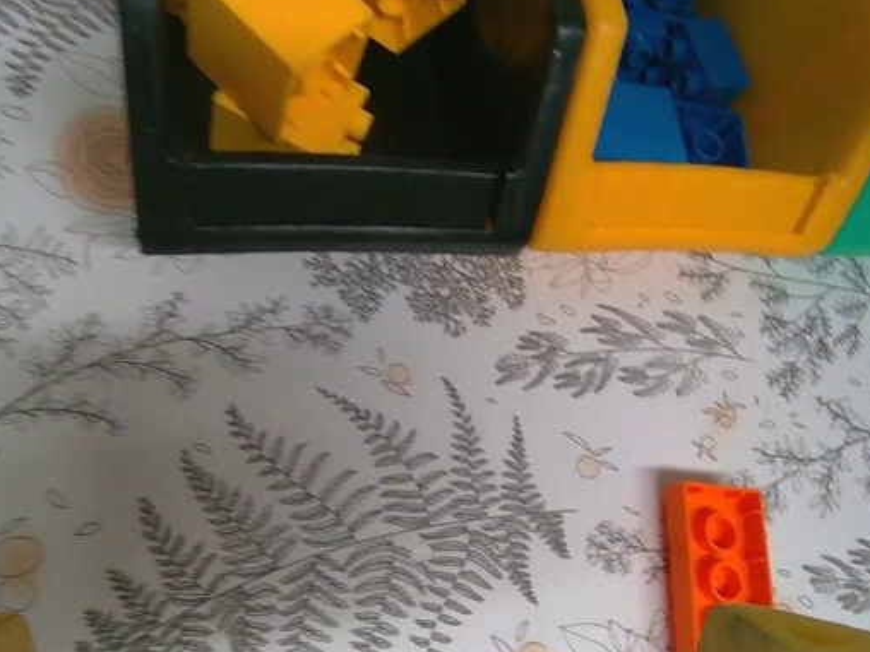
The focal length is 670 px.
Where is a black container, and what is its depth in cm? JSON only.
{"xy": [447, 177], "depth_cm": 19.5}
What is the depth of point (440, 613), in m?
0.205
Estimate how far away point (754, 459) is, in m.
0.248
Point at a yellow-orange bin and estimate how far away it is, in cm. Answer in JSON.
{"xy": [817, 43], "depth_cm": 23.2}
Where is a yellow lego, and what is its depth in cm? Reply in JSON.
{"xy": [276, 45], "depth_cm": 16.8}
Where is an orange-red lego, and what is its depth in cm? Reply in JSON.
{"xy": [718, 550], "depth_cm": 22.0}
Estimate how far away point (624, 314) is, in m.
0.251
